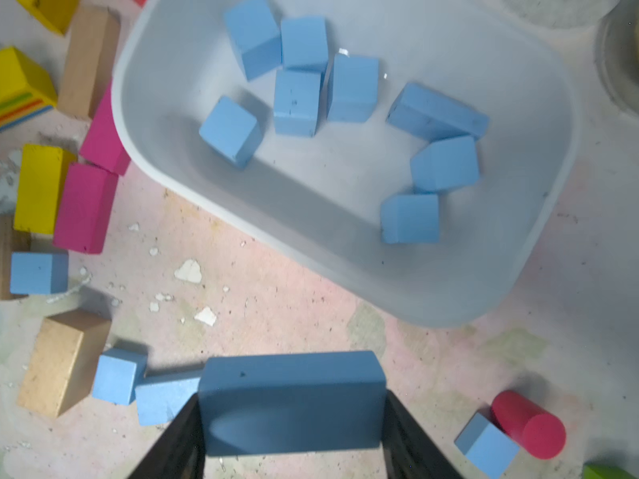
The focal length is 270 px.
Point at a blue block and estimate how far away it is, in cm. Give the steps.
Location: (286, 403)
Opposite edges: (200, 407), (385, 399)
Apparent size = sqrt((385 - 200)^2 + (407 - 399)^2) = 185 px
True size ≈ 5.7 cm
Distance from the camera = focal length * true size / apparent size = 270 * 5.7 / 185 = 8.3 cm
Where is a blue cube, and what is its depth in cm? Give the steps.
Location: (251, 24)
Opposite edges: (232, 47), (278, 26)
Apparent size = sqrt((278 - 232)^2 + (47 - 26)^2) = 51 px
True size ≈ 3.4 cm
Distance from the camera = focal length * true size / apparent size = 270 * 3.4 / 51 = 18.0 cm
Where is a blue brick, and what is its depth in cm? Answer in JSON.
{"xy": [38, 270], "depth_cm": 20.2}
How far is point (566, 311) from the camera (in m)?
0.217
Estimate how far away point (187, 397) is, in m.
0.201
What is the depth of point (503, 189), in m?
0.185
